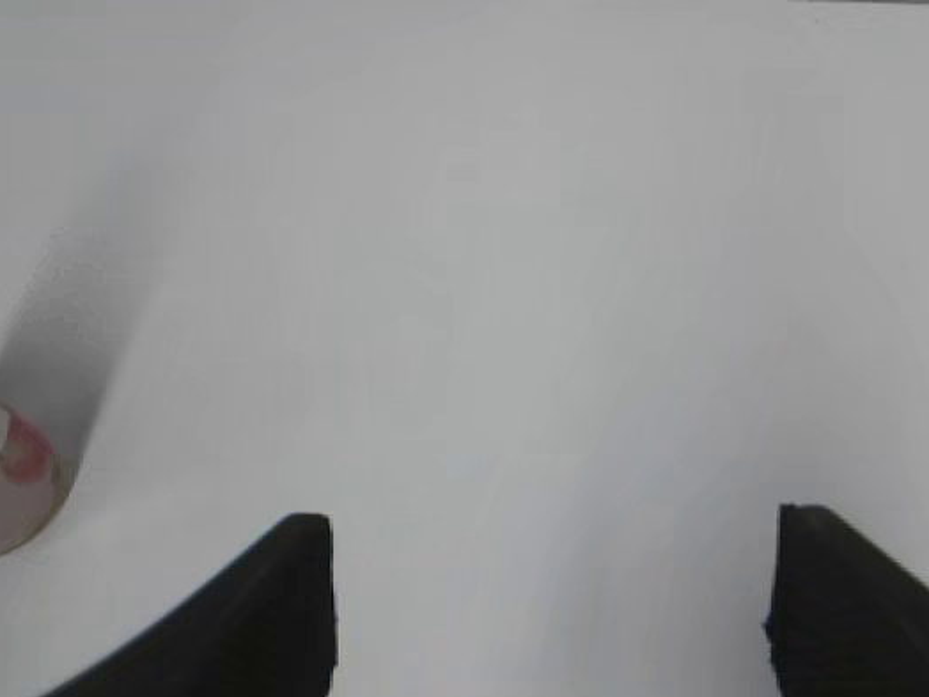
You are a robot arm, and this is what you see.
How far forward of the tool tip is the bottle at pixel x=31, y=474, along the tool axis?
about 0.225 meters
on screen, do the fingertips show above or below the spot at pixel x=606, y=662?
above
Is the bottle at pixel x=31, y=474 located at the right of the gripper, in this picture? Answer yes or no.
no
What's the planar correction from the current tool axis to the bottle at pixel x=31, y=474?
left: 0.214 meters, then down: 0.108 meters
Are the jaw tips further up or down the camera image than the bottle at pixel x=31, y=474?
down
